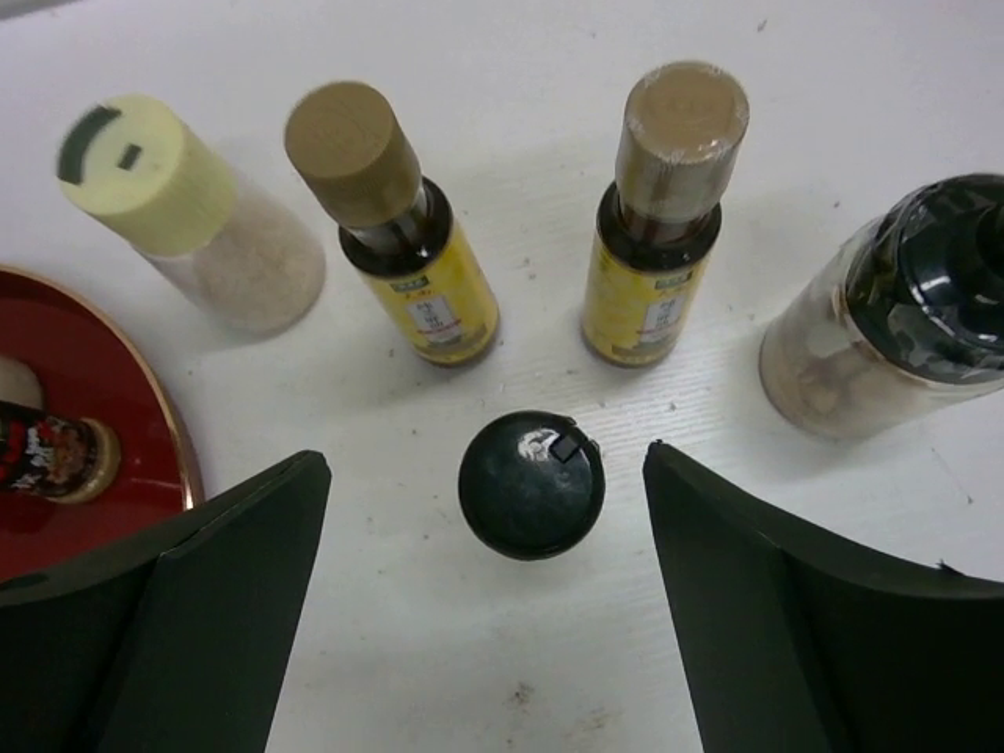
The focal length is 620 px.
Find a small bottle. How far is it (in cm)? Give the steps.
Position in the image: (402, 239)
Endpoints: (345, 255), (444, 195)
Span in the image = sqrt((444 - 345)^2 + (255 - 195)^2) = 116 px
Real span: about 3.6 cm
Depth = focal length * real span / span in the image = 620 * 3.6 / 116 = 19.2 cm
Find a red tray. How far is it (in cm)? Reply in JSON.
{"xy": [88, 367], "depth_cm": 30.7}
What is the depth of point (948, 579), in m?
0.069
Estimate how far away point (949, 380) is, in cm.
17.7
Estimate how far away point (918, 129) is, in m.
0.293
